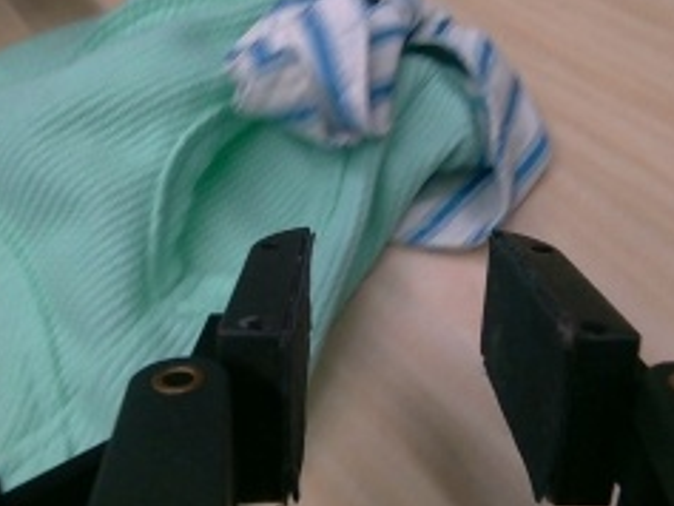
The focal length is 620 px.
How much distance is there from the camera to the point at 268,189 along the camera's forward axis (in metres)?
0.153

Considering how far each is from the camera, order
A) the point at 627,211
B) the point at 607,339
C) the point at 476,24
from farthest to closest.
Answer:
1. the point at 476,24
2. the point at 627,211
3. the point at 607,339

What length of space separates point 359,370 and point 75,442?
0.203 ft

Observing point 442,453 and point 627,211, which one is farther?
point 627,211

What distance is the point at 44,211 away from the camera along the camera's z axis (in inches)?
5.92

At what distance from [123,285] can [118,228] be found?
0.042 ft

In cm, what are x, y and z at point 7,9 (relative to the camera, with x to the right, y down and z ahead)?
(-11.6, -8.6, 21.4)

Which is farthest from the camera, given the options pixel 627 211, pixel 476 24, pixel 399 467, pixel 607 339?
pixel 476 24

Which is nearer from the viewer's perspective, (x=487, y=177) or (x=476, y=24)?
(x=487, y=177)

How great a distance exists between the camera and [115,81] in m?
0.148

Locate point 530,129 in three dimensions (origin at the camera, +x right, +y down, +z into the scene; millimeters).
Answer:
(52, -33, 165)

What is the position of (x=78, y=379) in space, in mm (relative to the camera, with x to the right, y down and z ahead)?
(-55, 27, 132)

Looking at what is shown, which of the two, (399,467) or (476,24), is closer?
(399,467)

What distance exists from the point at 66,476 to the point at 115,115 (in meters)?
0.104

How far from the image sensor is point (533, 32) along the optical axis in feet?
0.607

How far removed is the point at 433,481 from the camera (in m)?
0.132

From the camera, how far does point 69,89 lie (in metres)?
0.149

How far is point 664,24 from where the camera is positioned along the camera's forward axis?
0.596 feet

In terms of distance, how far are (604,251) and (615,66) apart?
0.061 metres

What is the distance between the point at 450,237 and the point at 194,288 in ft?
0.209

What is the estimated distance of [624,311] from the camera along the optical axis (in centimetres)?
14.4

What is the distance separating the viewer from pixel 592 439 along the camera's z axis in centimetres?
7.3

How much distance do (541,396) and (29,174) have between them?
0.423 ft
